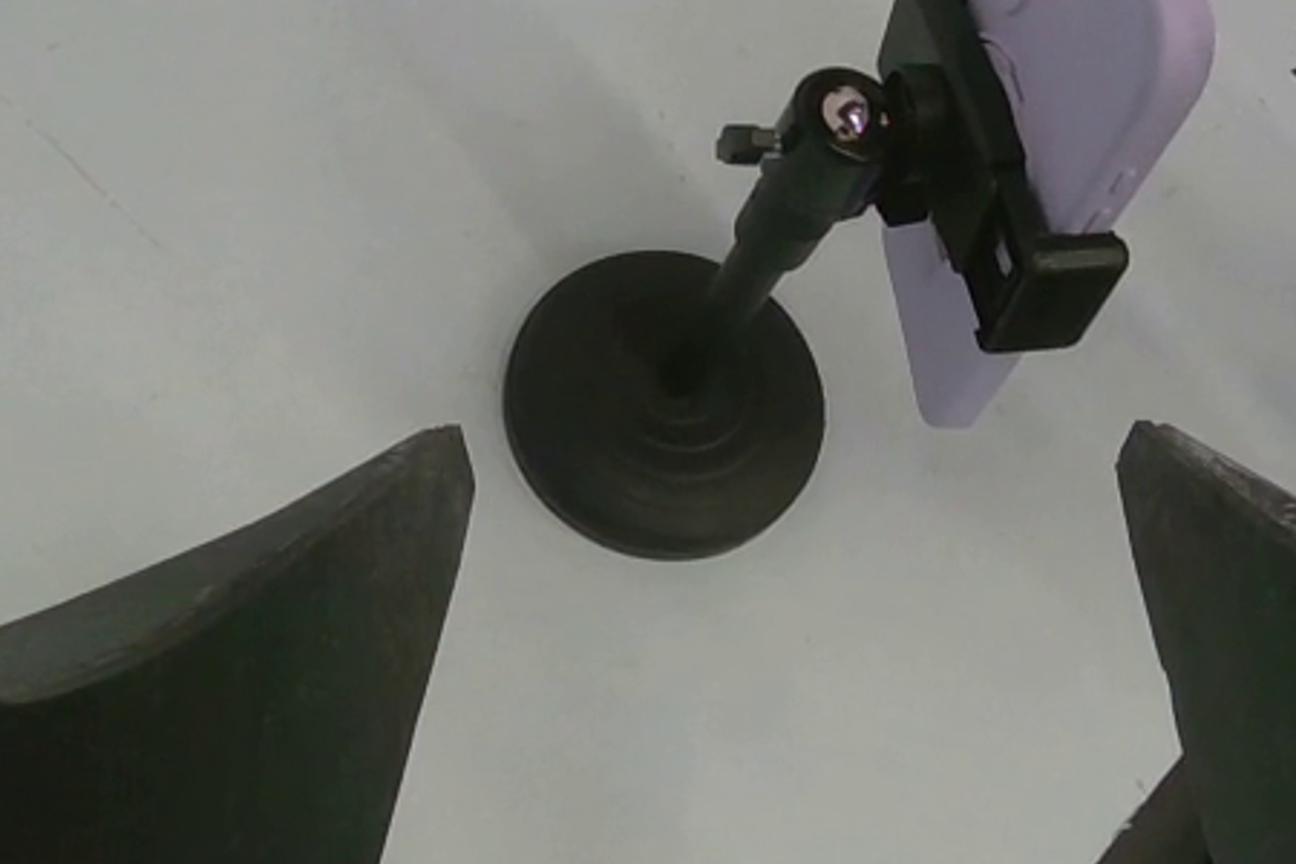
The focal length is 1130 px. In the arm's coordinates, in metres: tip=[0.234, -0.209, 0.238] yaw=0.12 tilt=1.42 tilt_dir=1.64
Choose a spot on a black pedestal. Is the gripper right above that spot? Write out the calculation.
Black pedestal: pixel (658, 470)
Where the gripper would land: (554, 719)
Offset right in the image ≈ 0.024 m
Offset up in the image ≈ 0.078 m
Image right, in the arm's axes = (cos(yaw), sin(yaw)) = (cos(0.12), sin(0.12)) = (0.993, 0.120)
Image up, in the arm's axes = (-sin(yaw), cos(yaw)) = (-0.120, 0.993)
Move = offset right · image right + offset up · image up = 0.024 · (0.993, 0.120) + 0.078 · (-0.120, 0.993) = (0.014, 0.080) m
Goal = tip + move = (0.234, -0.209) + (0.014, 0.080) = (0.248, -0.129) m
Distance to move = √(0.014² + 0.080²) = 0.081 m
Lined up (within 0.02 m)? 0.081 ≥ 0.02, so no
